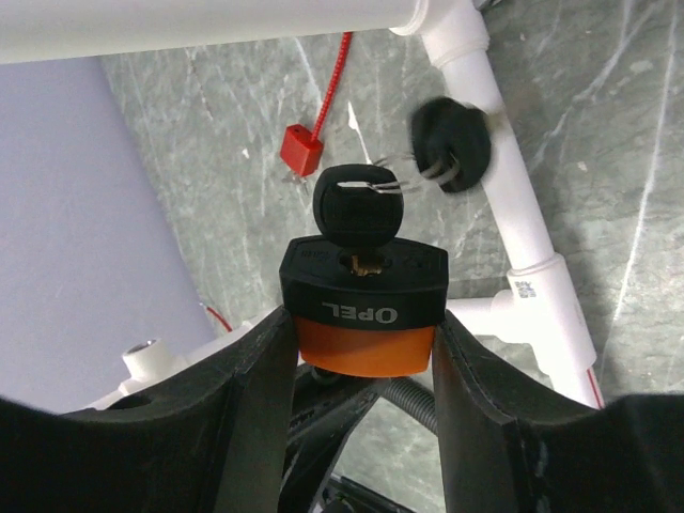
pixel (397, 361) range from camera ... 13.8 centimeters
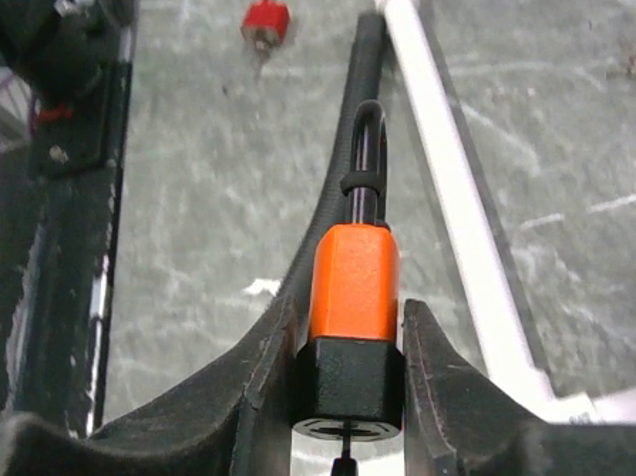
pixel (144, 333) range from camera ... 43.7 centimeters
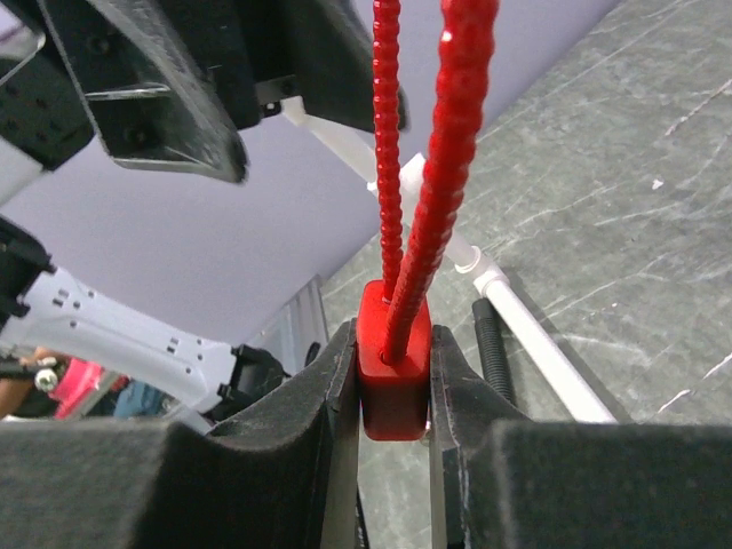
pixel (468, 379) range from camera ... 9.8 centimeters
